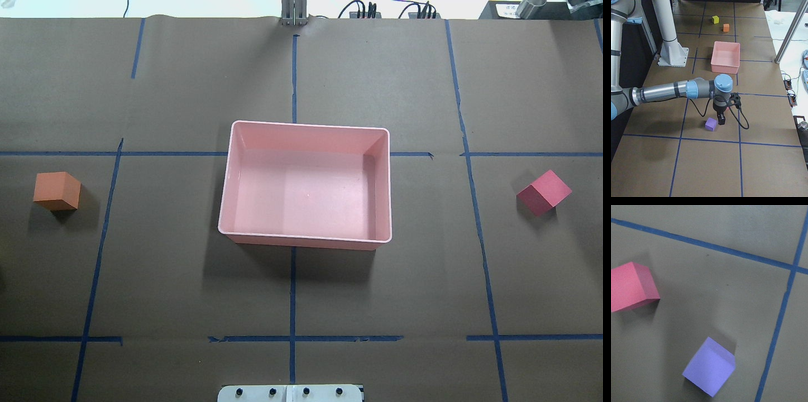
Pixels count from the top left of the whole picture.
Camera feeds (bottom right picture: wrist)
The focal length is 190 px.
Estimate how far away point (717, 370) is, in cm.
28.9
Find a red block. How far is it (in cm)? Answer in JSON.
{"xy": [628, 287], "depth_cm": 29.2}
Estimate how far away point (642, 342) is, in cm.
35.7
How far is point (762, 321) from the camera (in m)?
0.351
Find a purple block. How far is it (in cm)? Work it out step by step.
Position in the image: (710, 371)
Edges: (696, 386), (725, 348)
Size in pixels = sqrt((725 - 696)^2 + (386 - 348)^2) = 48 px
True size: about 8.0 cm
Depth = focal length * true size / size in pixels = 190 * 8.0 / 48 = 31.7 cm
